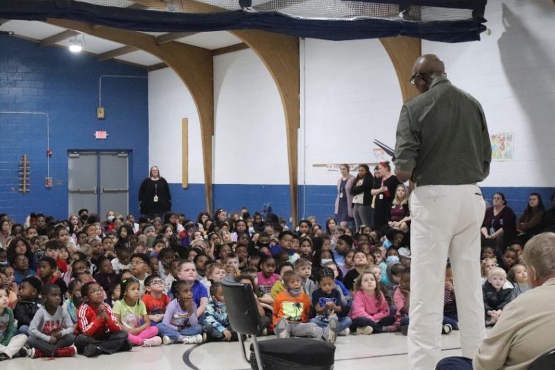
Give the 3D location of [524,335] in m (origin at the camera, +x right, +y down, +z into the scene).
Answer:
(0.81, 0.49, 2.75)

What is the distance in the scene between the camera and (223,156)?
17664 mm

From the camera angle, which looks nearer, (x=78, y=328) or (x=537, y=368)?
(x=537, y=368)

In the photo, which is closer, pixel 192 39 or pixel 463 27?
pixel 463 27

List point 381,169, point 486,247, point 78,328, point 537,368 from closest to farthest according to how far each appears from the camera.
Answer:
point 537,368
point 78,328
point 486,247
point 381,169

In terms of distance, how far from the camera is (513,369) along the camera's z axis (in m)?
2.79

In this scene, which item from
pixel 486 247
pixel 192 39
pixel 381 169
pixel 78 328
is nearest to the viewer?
pixel 78 328

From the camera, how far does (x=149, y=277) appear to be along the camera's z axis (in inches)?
294

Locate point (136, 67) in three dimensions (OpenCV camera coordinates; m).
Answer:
(-3.39, -2.81, 19.86)

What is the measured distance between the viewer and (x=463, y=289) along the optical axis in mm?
4178

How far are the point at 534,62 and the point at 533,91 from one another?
0.39 meters

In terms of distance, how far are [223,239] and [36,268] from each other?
2.94 metres

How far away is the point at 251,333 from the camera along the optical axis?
11.4 ft

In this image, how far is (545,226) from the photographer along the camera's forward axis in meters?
10.7

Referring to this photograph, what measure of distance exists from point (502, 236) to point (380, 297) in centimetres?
400

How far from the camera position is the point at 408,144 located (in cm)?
411

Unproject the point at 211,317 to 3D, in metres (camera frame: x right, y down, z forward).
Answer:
(-0.57, 1.15, 7.14)

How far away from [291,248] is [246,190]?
288 inches

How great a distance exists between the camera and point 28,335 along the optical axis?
21.3ft

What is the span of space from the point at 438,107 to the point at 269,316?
3.72 metres

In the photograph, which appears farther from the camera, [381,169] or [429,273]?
[381,169]

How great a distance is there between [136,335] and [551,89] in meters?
6.67

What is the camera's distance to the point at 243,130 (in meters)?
17.0
